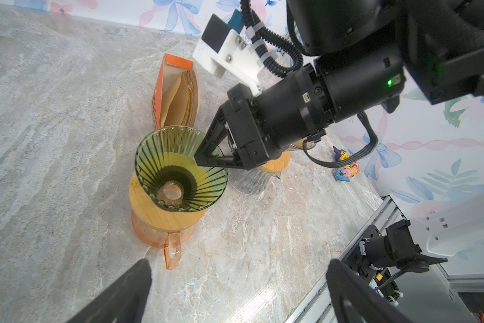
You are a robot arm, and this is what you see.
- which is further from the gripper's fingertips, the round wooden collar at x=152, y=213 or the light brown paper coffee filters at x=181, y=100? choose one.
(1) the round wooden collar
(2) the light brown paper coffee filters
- (2) the light brown paper coffee filters
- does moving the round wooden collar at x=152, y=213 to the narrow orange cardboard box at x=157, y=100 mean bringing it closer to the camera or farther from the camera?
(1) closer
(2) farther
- (2) farther
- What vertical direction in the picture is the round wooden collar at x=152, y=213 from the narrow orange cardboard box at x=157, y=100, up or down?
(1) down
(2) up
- (1) down
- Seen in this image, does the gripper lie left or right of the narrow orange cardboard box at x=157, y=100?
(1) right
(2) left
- (1) right
